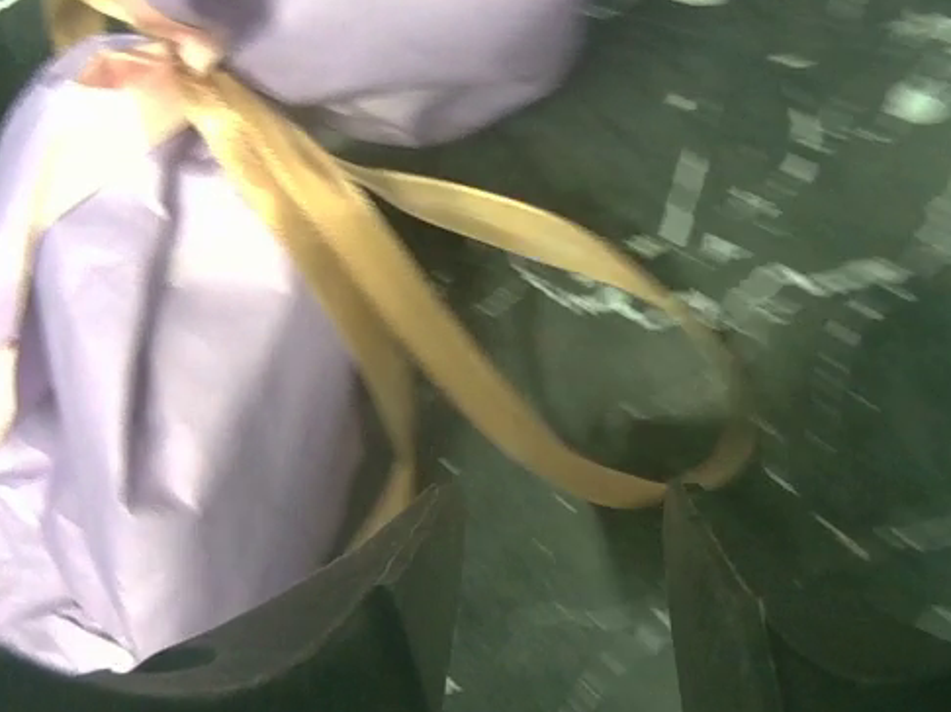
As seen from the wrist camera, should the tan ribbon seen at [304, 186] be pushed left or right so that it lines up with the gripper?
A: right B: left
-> A
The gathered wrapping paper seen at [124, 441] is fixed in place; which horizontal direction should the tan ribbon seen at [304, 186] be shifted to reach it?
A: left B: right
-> A
